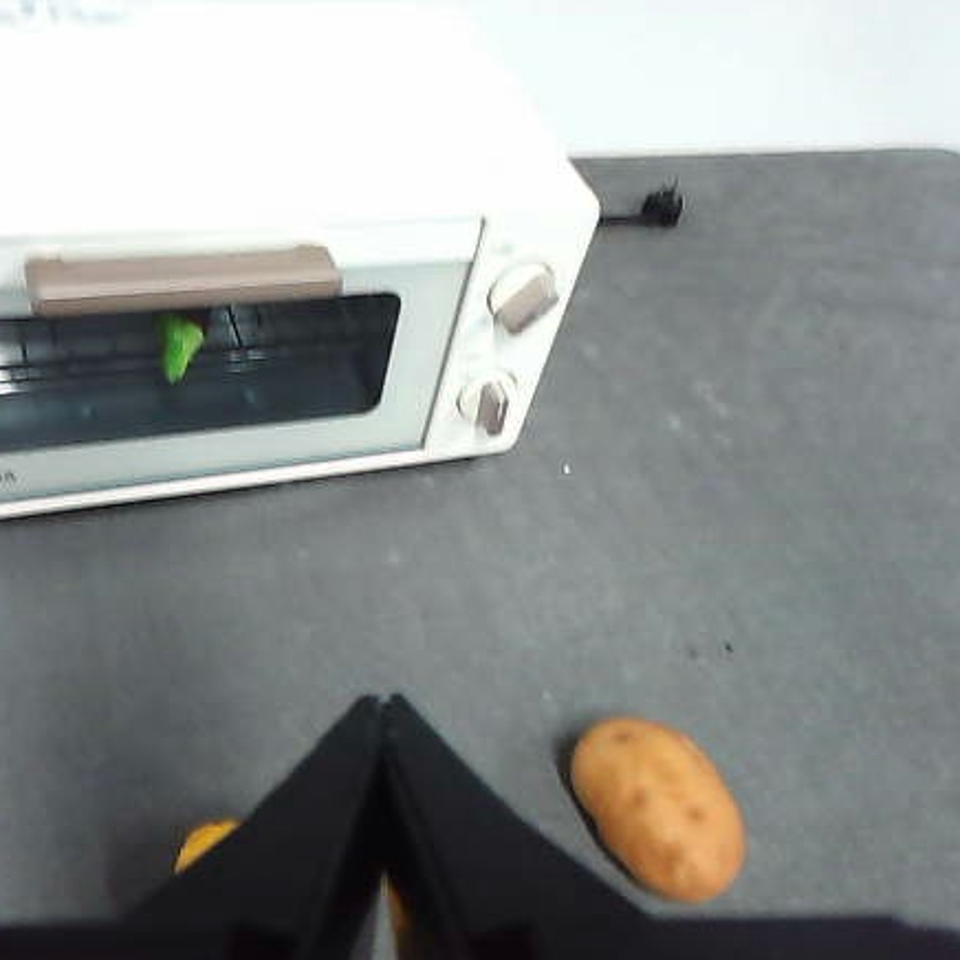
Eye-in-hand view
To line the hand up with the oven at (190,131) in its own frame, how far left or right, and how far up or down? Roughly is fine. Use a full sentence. It's 9 centimetres left and 8 centimetres up in the gripper's frame.
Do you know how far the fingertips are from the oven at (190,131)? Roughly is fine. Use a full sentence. Right now, the oven is 43 centimetres from the gripper tips.
